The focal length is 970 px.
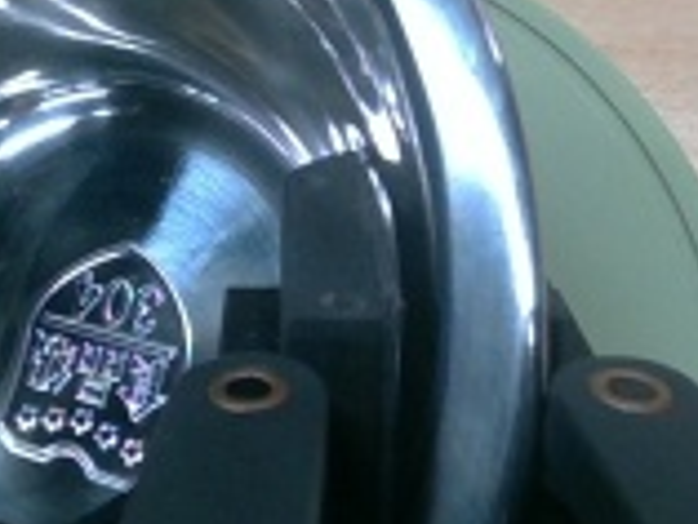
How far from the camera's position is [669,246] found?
12.0 cm

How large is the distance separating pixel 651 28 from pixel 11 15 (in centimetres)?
10.2

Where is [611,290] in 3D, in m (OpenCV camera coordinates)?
(0.032, 0.003, 0.121)

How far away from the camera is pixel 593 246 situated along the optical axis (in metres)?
0.123

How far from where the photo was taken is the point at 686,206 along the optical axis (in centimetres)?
12.1

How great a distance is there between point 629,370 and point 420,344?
0.016m

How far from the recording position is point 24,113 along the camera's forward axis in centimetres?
16.4

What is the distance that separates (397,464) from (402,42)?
36mm

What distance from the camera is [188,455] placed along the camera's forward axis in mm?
66

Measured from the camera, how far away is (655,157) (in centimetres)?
12.4

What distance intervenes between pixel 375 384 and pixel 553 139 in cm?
6.3

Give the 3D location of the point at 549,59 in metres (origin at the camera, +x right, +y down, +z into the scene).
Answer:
(0.027, -0.028, 0.133)

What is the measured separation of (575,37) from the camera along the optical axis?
0.132 meters

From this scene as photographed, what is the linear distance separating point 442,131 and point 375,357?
20 millimetres

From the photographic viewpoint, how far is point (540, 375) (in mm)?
77

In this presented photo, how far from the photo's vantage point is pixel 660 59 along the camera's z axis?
13.2 centimetres

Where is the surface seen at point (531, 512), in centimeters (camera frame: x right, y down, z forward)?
(1.4, 1.9, 7.7)

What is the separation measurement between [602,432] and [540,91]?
71 millimetres

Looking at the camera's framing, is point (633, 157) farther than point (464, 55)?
Yes
